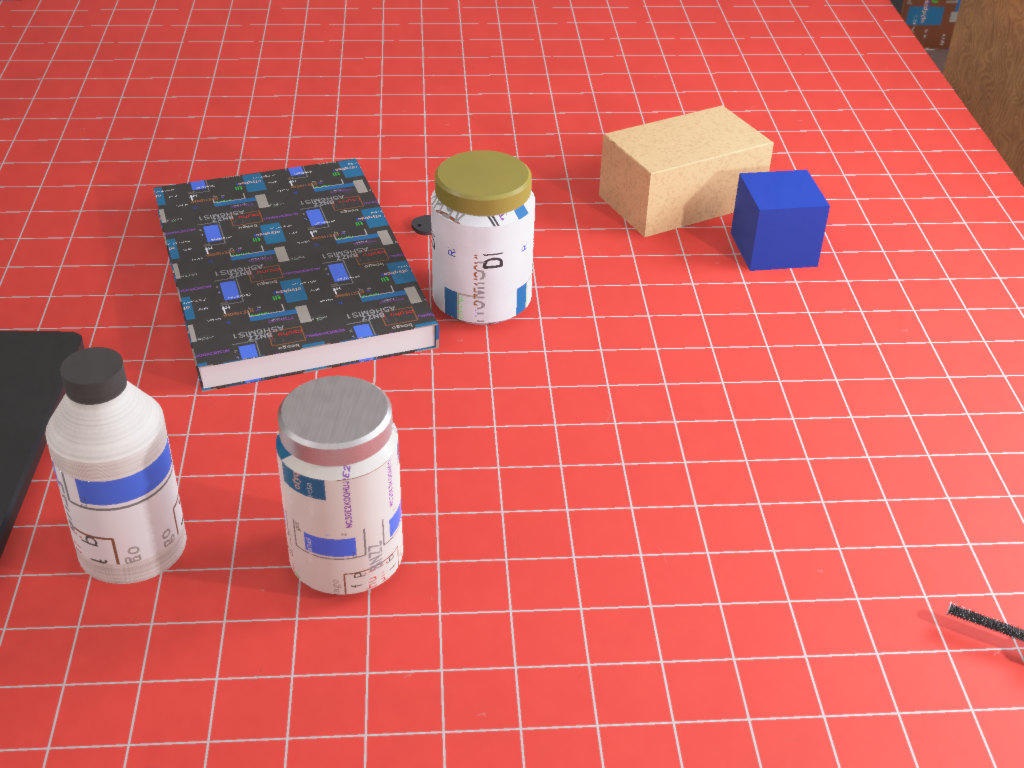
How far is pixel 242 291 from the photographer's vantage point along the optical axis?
884 millimetres

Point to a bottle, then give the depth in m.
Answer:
(114,471), 0.657 m

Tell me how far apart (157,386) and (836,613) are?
0.44 meters

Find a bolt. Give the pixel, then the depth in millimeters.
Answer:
[986,621], 683 millimeters

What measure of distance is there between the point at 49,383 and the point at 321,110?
41.2 centimetres

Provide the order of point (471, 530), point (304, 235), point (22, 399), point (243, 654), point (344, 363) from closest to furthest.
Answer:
point (243, 654) < point (471, 530) < point (22, 399) < point (344, 363) < point (304, 235)

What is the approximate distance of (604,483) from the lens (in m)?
0.78

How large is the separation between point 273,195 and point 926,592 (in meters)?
0.55

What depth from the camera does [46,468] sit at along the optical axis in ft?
2.54

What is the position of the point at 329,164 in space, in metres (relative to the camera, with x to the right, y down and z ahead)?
(-0.142, -0.170, 1.020)

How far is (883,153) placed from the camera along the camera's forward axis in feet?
3.59

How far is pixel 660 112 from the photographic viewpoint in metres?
1.14

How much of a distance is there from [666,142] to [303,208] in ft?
0.90

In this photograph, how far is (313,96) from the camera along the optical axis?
45.34 inches

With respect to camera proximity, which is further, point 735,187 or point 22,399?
point 735,187

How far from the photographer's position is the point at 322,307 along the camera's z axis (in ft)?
2.86

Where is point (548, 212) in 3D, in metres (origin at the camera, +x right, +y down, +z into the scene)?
(0.028, -0.132, 1.010)

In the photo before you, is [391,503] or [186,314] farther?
[186,314]

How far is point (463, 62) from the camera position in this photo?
1.21m
